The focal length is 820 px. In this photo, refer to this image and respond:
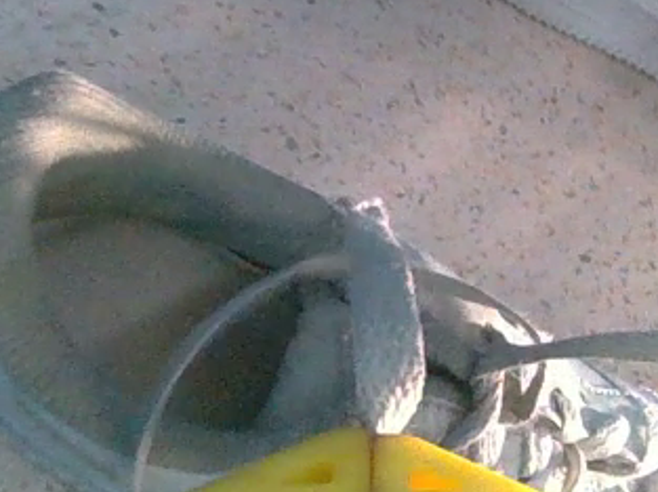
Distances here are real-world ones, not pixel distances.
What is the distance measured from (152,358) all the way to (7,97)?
0.379 ft

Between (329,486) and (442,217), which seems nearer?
(329,486)

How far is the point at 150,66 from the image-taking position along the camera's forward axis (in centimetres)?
28.7

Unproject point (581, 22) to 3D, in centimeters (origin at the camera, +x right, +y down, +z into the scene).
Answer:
(10.5, -9.3, 32.9)

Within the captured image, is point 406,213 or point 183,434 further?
point 406,213

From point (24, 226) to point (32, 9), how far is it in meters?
0.16

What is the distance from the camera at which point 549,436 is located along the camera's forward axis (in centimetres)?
17.3

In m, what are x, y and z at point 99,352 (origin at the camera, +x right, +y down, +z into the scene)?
(-0.066, 0.031, 0.244)

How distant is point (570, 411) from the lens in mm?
176

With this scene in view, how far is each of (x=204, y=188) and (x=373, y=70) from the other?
14.7cm

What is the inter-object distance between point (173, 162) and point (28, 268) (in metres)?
0.04

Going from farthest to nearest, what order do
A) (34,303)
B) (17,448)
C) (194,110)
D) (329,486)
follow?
1. (194,110)
2. (17,448)
3. (34,303)
4. (329,486)

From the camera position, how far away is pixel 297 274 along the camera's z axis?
0.630 ft

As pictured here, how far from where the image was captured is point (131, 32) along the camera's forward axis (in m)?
0.29

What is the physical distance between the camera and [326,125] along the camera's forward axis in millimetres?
297

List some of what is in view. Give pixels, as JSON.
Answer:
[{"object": "lace", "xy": [379, 312]}]

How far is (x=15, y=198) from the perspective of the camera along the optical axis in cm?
14.6

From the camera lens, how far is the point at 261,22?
304mm
